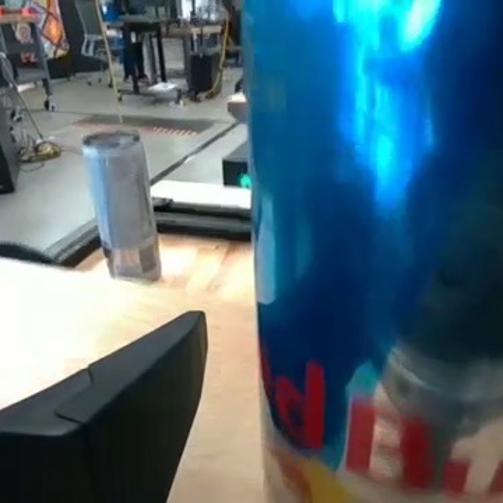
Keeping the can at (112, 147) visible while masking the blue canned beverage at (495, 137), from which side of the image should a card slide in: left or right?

right

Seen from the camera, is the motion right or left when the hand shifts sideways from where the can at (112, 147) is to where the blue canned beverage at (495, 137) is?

right

